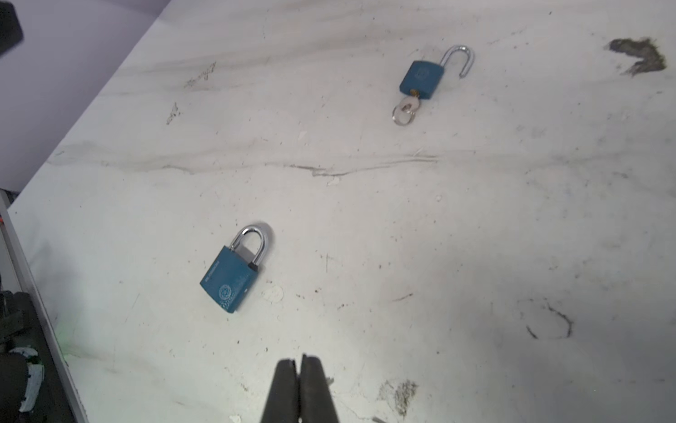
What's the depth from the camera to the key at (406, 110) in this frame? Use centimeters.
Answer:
Depth: 24.5 cm.
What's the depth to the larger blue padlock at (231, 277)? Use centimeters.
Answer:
The depth is 22.5 cm.
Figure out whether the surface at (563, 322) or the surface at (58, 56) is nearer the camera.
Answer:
The surface at (563, 322) is the nearer one.
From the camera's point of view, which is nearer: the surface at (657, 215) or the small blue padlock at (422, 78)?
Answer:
The nearer one is the surface at (657, 215).
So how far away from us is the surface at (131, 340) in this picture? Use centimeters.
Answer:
Somewhere near 24.7 cm.
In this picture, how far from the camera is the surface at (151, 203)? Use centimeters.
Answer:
It's roughly 29.4 cm from the lens.
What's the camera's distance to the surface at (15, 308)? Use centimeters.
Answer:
The camera is 27.7 cm from the surface at (15, 308).
